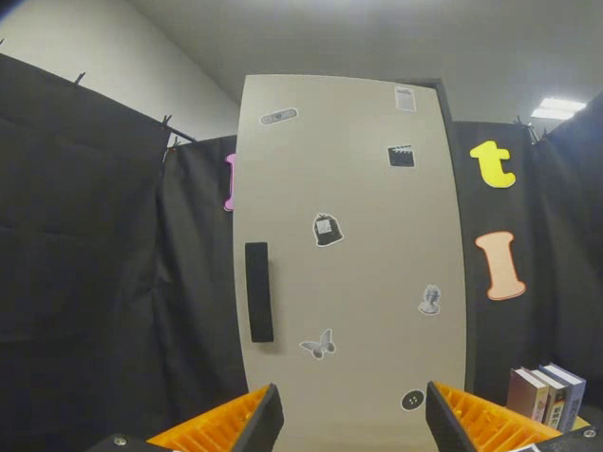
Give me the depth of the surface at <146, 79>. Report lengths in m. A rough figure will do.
1.7 m
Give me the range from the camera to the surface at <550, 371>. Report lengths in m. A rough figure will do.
0.4 m
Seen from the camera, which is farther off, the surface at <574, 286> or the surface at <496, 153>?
the surface at <496, 153>
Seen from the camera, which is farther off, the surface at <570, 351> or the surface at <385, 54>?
the surface at <385, 54>
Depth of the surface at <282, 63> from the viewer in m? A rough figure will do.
2.4 m
